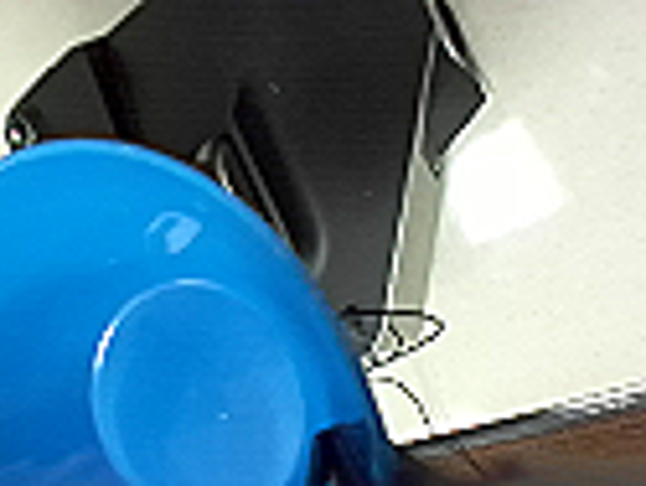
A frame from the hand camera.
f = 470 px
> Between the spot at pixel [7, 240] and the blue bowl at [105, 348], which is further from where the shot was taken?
the blue bowl at [105, 348]
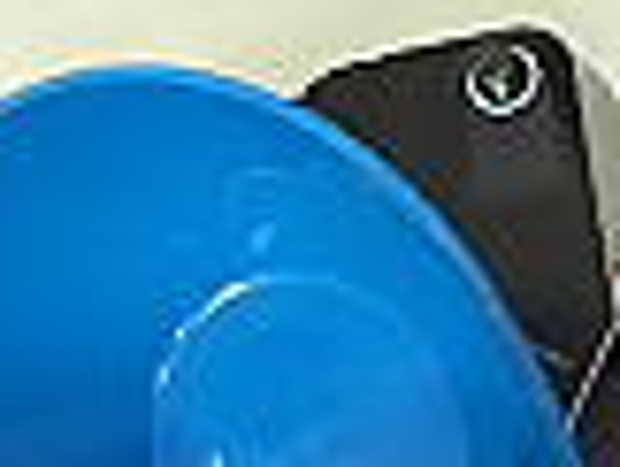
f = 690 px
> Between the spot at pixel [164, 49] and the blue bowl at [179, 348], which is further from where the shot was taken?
the spot at pixel [164, 49]
